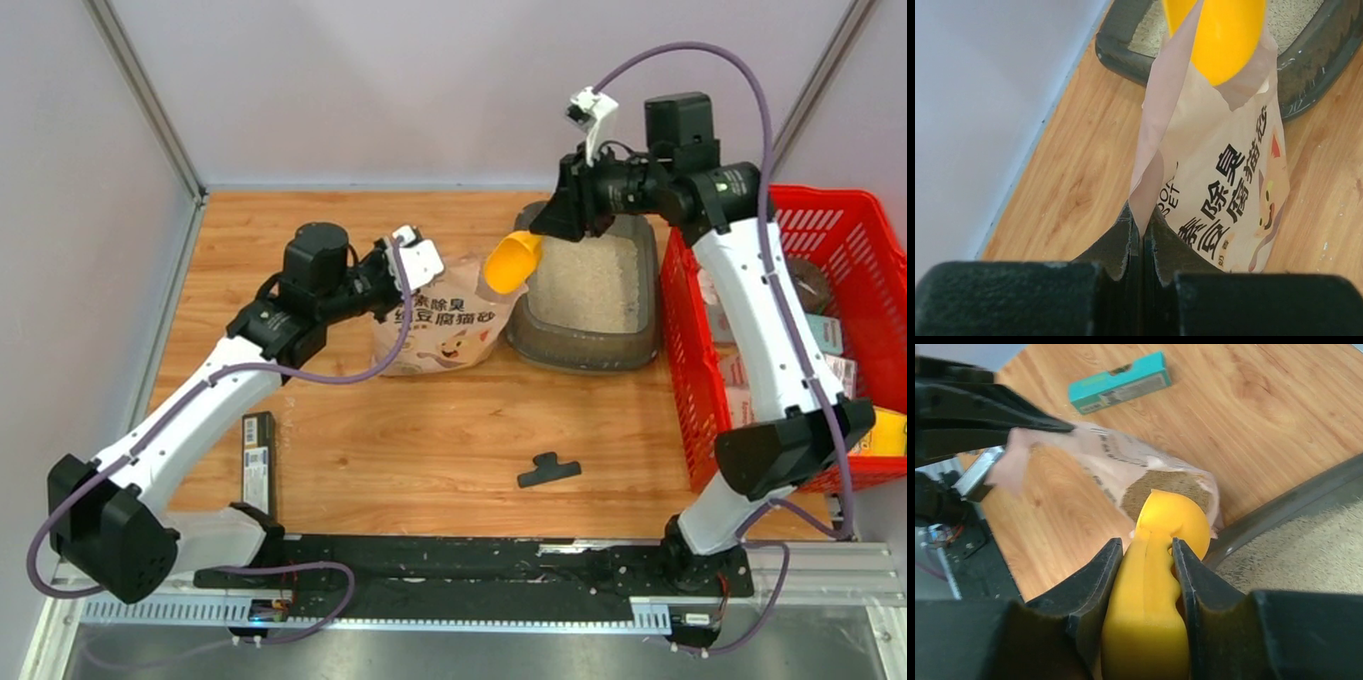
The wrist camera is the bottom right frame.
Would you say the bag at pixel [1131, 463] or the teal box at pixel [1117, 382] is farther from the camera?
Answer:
teal box
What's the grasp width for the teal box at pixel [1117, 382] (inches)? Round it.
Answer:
2
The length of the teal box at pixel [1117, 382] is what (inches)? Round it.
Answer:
7
